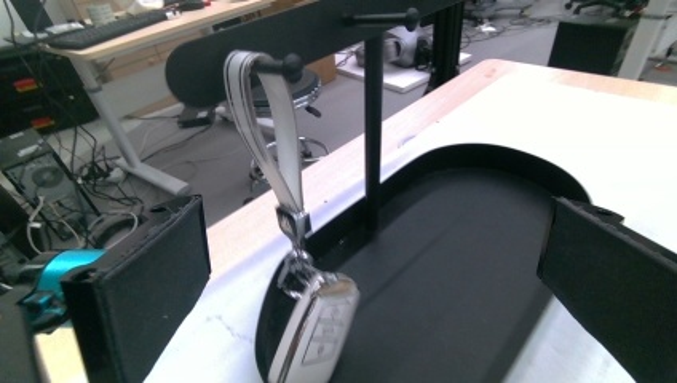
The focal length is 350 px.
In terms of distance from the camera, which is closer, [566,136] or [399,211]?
[399,211]

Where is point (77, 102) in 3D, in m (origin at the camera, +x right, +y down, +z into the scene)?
(-1.530, -0.520, 2.013)

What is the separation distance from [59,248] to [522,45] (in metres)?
2.859

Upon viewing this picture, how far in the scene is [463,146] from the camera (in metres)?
0.350

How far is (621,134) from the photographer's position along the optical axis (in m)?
0.390

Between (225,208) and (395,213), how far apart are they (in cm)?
116.4

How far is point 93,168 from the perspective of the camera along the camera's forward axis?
1609mm

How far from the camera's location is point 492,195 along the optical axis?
1.077 feet

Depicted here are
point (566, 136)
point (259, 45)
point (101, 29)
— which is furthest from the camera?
point (101, 29)

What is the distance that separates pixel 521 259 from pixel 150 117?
2337mm

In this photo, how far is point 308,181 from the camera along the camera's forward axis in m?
0.401

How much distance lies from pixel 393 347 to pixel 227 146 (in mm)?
1682

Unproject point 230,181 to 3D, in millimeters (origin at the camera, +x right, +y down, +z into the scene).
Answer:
(-471, -46, 1511)

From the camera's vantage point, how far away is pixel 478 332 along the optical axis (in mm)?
225

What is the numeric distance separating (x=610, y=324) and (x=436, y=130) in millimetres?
383

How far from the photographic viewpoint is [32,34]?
1.137 m

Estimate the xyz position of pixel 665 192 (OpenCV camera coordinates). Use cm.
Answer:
(29.6, 0.1, 31.2)

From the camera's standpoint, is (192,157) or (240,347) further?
(192,157)

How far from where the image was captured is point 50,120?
2.006 metres

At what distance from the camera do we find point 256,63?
123 mm

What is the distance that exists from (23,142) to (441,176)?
1.500 meters

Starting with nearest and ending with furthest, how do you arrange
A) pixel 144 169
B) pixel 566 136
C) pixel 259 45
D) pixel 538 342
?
pixel 259 45, pixel 538 342, pixel 566 136, pixel 144 169

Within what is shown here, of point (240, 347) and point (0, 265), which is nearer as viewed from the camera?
point (240, 347)
